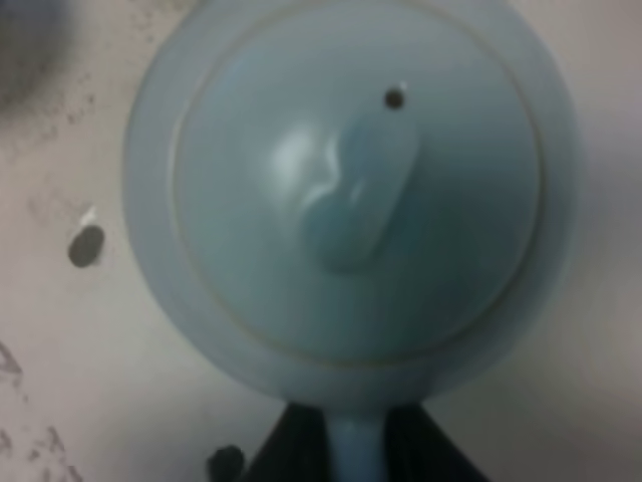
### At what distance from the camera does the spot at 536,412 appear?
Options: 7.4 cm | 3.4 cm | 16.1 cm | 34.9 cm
16.1 cm

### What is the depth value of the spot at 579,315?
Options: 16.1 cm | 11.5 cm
16.1 cm

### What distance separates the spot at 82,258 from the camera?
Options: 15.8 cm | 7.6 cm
15.8 cm

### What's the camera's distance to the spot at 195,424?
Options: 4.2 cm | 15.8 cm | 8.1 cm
15.8 cm

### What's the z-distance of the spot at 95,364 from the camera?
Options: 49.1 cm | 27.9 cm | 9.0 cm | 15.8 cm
15.8 cm

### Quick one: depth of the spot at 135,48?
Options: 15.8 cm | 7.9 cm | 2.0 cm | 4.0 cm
15.8 cm

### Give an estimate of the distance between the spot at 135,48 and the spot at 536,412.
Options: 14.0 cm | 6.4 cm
14.0 cm

